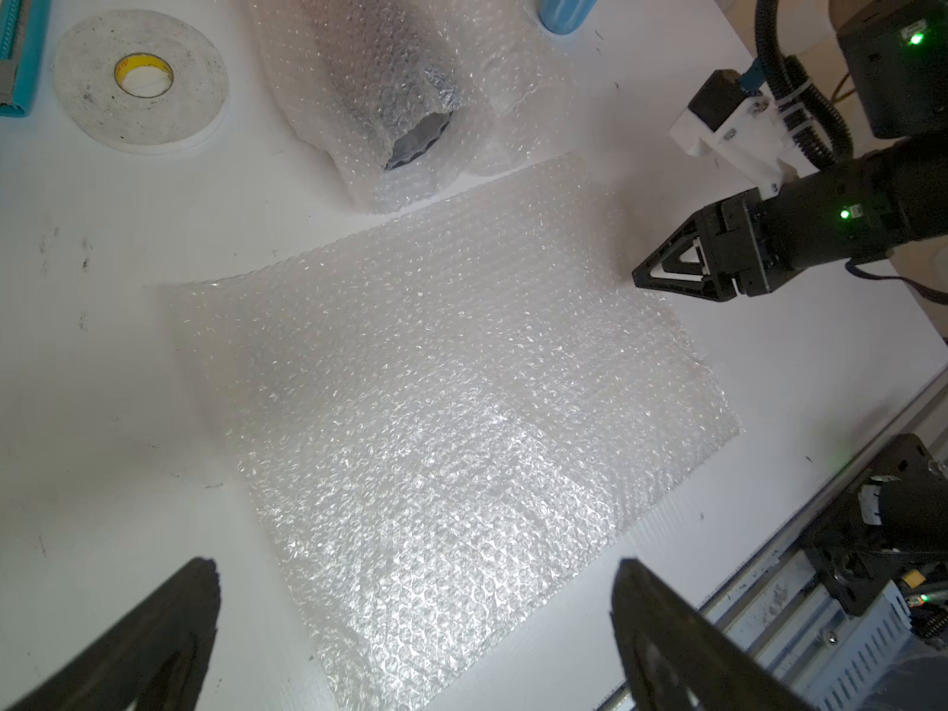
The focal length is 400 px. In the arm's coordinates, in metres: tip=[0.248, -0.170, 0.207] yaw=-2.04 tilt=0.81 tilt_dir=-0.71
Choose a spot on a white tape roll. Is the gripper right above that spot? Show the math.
White tape roll: at (138, 48)
Where the gripper would land: (346, 521)
Offset right in the picture ~ -0.185 m
Offset up in the picture ~ 0.336 m
Picture right, in the arm's axes = (cos(yaw), sin(yaw)) = (cos(-2.04), sin(-2.04)) = (-0.452, -0.892)
Picture up, in the arm's axes = (-sin(yaw), cos(yaw)) = (0.892, -0.452)
Move = offset right * picture right + offset up * picture up = -0.185 * (-0.452, -0.892) + 0.336 * (0.892, -0.452) = (0.383, 0.013) m
Target = tip + move = (0.248, -0.170) + (0.383, 0.013) = (0.631, -0.157) m
Distance to move = sqrt(0.383**2 + 0.013**2) = 0.383 m
Lined up (within 0.02 m)? 0.383 >= 0.02, so no
